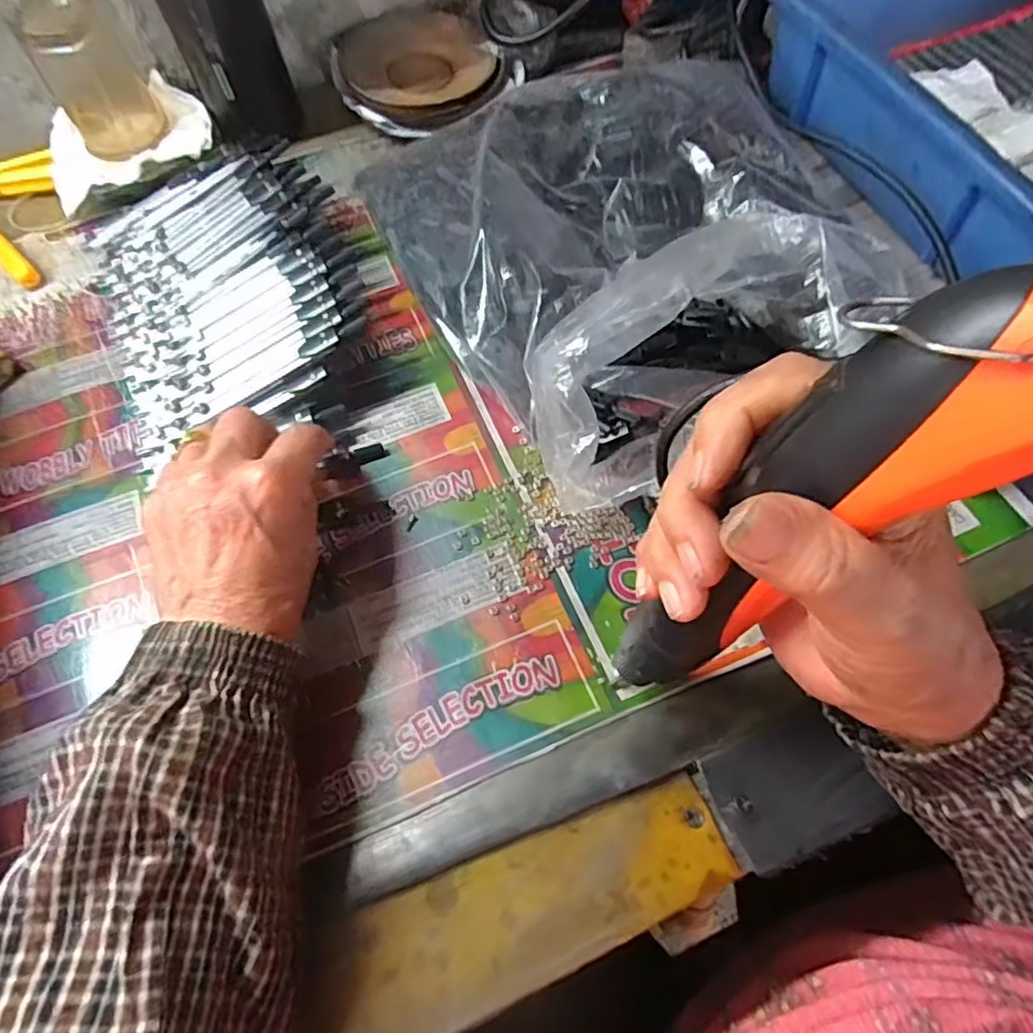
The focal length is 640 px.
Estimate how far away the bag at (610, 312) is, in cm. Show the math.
Endpoints: (467, 375), (796, 138)
True size ≈ 23.8 cm
Size in the image = sqrt((796 - 467)^2 + (375 - 138)^2) = 405 px
Distance = focal length * true size / size in the image = 640 * 23.8 / 405 = 37.6 cm
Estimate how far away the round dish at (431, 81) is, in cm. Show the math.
Endpoints: (330, 72), (511, 72)
True size ≈ 14.0 cm
Size in the image = 511 - 330 = 181 px
Distance = focal length * true size / size in the image = 640 * 14.0 / 181 = 49.5 cm
